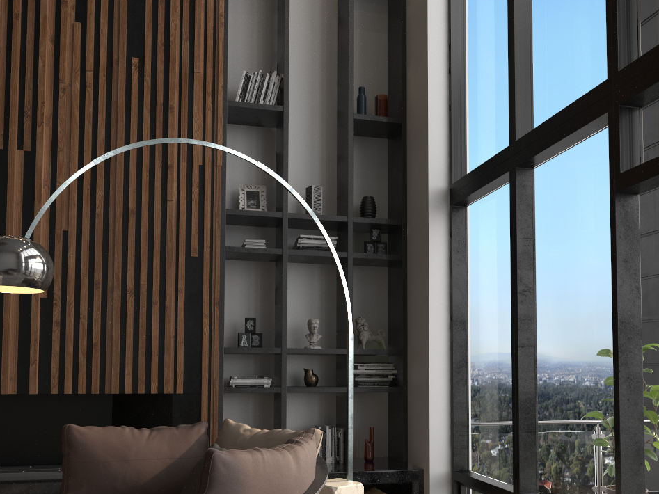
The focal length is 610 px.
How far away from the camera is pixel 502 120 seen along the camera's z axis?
13.5 ft

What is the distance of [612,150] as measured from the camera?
2.89 meters

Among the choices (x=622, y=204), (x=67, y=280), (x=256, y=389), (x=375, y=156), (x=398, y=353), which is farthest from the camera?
(x=375, y=156)

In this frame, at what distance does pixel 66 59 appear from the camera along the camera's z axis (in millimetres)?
4324

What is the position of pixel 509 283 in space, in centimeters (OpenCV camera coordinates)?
(113, 23, 385)

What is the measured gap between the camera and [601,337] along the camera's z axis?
2.97 m

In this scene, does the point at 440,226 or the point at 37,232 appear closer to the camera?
the point at 37,232

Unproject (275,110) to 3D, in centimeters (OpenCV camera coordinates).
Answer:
(-41, -101, 482)

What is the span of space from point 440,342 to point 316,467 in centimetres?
186

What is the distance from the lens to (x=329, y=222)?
15.8 ft

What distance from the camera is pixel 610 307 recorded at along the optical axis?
2930 millimetres

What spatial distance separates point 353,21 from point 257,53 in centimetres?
80

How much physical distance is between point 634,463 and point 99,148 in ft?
12.2

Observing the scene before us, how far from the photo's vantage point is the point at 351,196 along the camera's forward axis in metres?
4.83

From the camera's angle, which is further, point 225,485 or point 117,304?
point 117,304

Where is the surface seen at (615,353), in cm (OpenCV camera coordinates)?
(128, 48, 271)

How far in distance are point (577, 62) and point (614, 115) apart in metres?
0.61

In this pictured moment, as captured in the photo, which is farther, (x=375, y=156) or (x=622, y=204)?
(x=375, y=156)

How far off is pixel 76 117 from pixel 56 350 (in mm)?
1577

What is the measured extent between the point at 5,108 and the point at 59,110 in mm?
334

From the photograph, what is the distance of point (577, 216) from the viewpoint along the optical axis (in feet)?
10.7

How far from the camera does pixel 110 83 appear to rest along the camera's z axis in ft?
14.4

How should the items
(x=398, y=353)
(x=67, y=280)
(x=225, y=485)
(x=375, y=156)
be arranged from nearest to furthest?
1. (x=225, y=485)
2. (x=67, y=280)
3. (x=398, y=353)
4. (x=375, y=156)
